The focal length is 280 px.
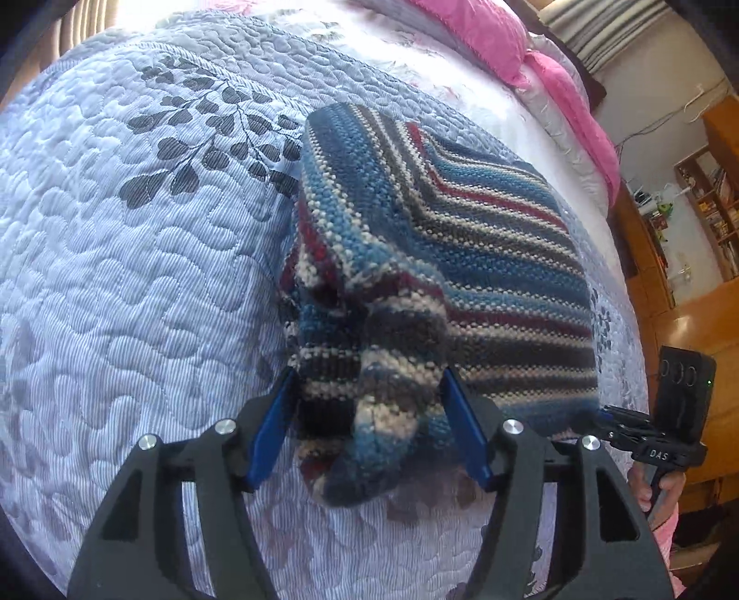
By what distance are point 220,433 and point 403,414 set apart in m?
0.065

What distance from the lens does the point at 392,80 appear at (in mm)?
294

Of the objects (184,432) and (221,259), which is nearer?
(184,432)

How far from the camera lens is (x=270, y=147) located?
0.183 m

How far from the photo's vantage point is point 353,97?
10.32 inches

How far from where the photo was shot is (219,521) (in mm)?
40

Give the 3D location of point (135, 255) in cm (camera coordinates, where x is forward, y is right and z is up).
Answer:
(10.8, -12.3, 2.5)

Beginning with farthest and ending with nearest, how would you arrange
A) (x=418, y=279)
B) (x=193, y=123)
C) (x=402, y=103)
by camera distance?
(x=402, y=103)
(x=193, y=123)
(x=418, y=279)

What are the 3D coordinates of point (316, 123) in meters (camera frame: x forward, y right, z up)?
(0.149, -0.034, 0.112)

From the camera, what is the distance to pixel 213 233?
140 millimetres

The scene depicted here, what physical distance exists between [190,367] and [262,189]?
0.122m

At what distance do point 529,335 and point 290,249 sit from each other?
16.1 centimetres

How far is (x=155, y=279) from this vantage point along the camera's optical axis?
114 millimetres

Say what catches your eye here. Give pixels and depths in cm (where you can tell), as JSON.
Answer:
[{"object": "bookcase", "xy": [711, 203]}, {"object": "quilted bedspread", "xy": [138, 277], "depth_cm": 10.8}, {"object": "striped knit sweater", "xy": [438, 259]}]

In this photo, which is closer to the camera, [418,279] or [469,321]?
[418,279]

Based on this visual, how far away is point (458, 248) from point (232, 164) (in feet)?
0.514

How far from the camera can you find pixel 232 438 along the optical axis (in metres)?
0.068

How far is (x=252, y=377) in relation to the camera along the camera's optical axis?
5.34 inches
